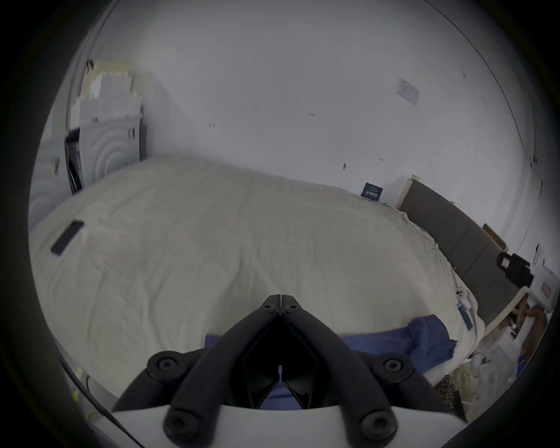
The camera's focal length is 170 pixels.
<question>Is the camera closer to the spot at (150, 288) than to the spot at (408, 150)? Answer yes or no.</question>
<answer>yes</answer>
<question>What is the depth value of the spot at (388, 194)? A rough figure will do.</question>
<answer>Measured from the camera, the spot at (388, 194) is 119 cm away.</answer>
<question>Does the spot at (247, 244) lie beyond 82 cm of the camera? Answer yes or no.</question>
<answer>no</answer>
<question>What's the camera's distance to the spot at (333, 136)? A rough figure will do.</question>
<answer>Looking through the camera, the spot at (333, 136) is about 99 cm away.</answer>
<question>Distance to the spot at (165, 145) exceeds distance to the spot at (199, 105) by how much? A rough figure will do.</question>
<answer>Seen from the camera, the spot at (165, 145) lies further off than the spot at (199, 105) by about 13 cm.</answer>
